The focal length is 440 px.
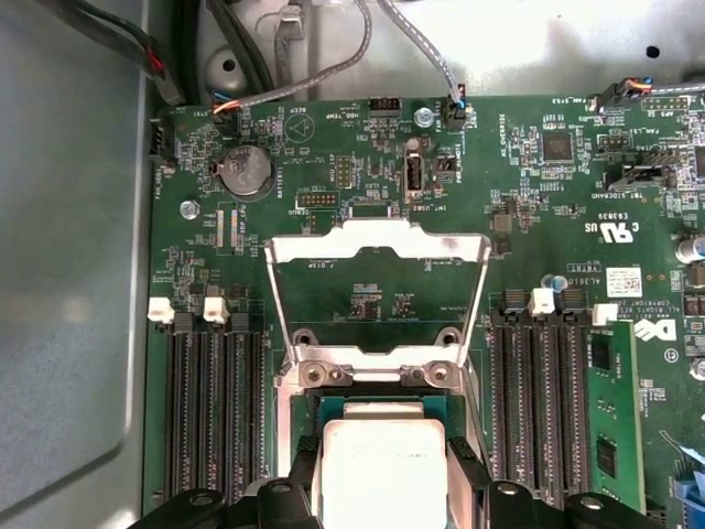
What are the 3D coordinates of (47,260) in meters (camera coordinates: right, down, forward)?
(-0.087, -0.003, 0.124)

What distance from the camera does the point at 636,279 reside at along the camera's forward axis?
0.542 ft

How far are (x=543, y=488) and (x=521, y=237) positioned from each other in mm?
93

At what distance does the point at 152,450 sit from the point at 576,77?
0.766 ft

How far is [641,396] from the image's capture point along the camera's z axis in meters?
0.162

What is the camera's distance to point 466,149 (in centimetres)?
17.3

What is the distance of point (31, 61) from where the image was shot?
11.8cm

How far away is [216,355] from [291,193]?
70mm

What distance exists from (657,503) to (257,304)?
166 mm

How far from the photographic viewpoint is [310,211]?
17.4 cm

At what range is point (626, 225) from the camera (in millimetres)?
167

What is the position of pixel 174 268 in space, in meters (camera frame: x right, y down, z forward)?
(-0.071, -0.001, 0.175)

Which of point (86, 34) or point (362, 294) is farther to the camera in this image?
point (362, 294)

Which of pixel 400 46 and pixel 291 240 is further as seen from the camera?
pixel 400 46

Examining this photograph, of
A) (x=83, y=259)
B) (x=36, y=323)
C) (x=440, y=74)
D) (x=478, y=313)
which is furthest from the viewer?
(x=440, y=74)

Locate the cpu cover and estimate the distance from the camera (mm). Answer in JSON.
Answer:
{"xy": [379, 235], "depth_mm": 116}

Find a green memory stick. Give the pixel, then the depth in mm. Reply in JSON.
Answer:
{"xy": [611, 423], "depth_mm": 143}

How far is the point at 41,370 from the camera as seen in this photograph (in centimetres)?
12.1

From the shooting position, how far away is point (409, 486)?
15.0cm
